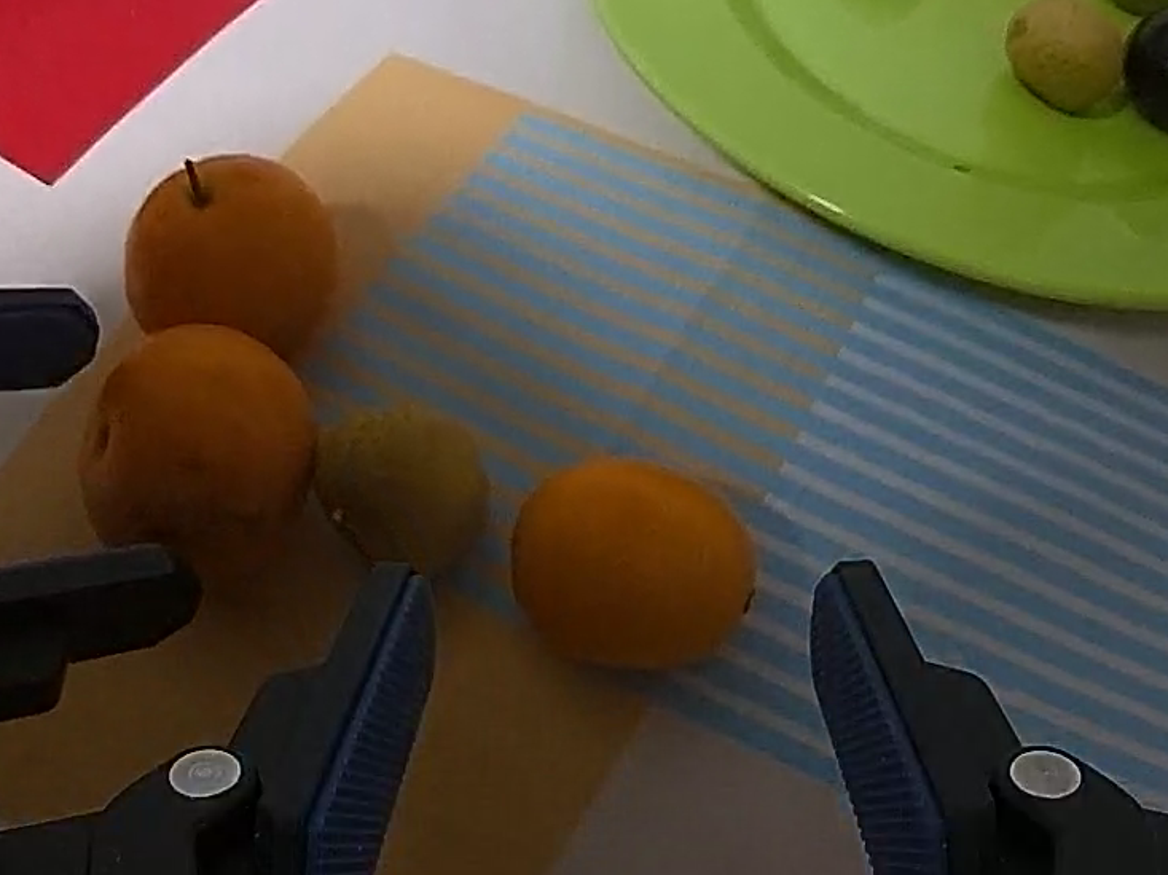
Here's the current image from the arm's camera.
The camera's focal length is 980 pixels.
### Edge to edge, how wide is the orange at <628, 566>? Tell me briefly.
About 34 mm across.

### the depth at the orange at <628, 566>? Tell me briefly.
Approximately 131 mm.

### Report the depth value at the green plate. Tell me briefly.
I'd say 217 mm.

